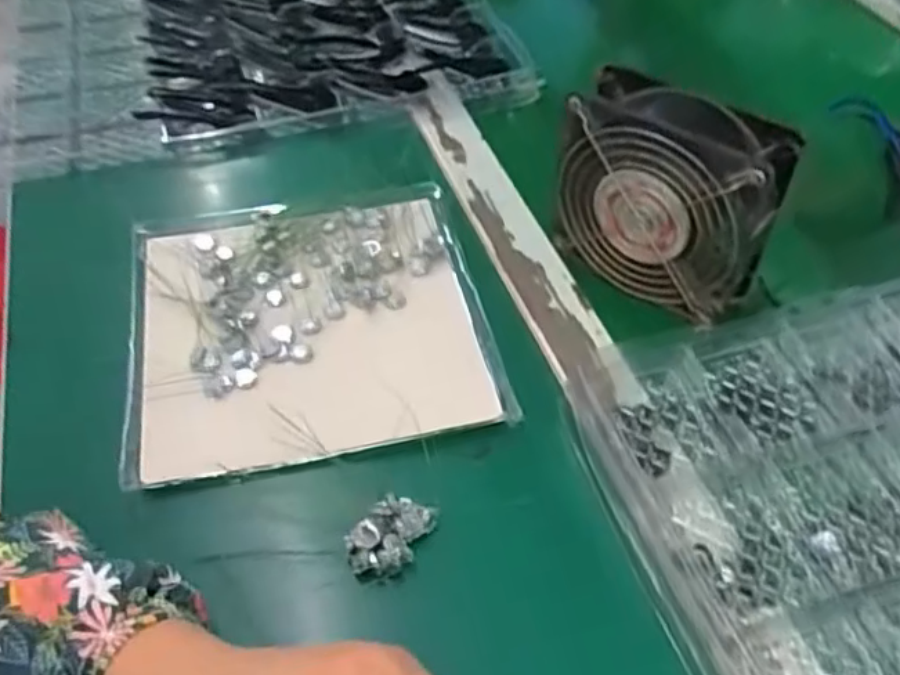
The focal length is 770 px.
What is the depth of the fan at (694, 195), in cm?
43.8
